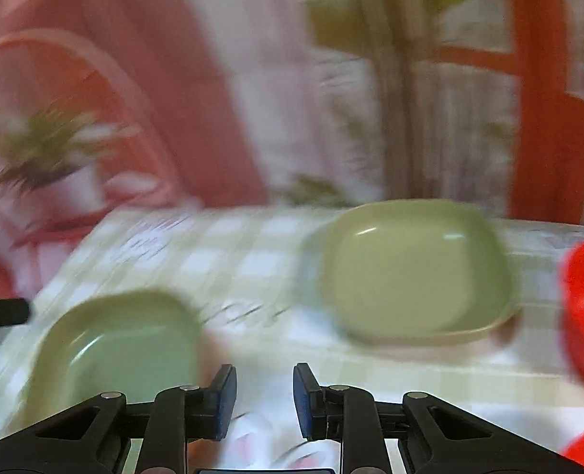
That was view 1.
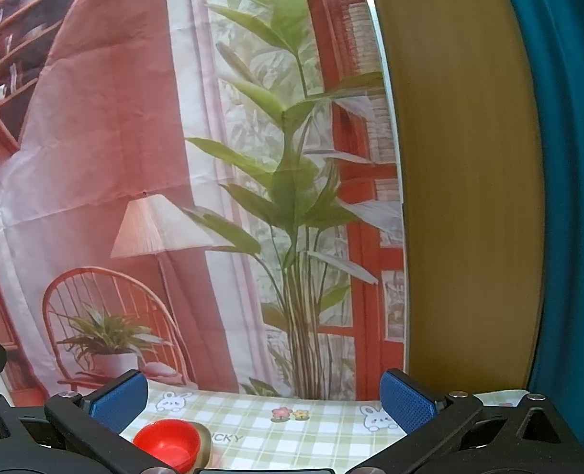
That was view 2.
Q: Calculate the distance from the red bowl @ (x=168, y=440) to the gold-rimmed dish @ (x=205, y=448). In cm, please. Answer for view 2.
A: ~8.2 centimeters
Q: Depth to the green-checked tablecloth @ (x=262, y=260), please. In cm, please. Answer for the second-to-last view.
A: Roughly 33.6 centimeters from the viewpoint.
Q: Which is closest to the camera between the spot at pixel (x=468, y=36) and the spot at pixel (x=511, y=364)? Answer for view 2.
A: The spot at pixel (x=468, y=36) is closest.
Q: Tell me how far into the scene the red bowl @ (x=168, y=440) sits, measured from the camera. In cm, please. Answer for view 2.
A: Looks like 55.2 centimeters.
